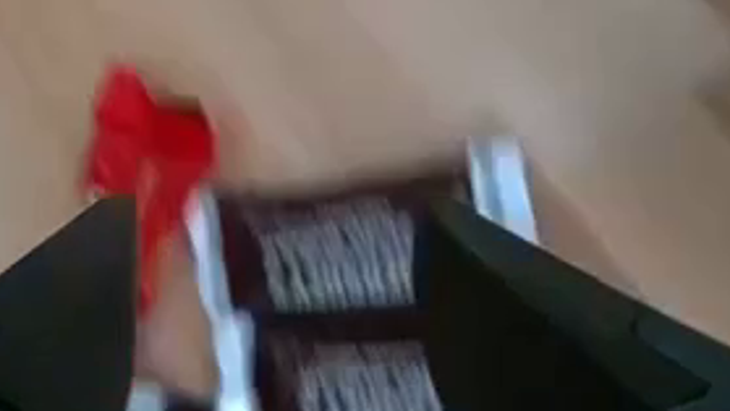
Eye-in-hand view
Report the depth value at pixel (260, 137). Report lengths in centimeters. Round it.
20cm
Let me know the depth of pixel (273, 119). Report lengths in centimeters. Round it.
20cm
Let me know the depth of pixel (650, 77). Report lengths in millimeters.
172mm
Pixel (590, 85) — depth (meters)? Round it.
0.18m
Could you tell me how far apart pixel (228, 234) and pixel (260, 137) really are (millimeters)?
23mm
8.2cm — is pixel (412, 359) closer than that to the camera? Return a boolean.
false
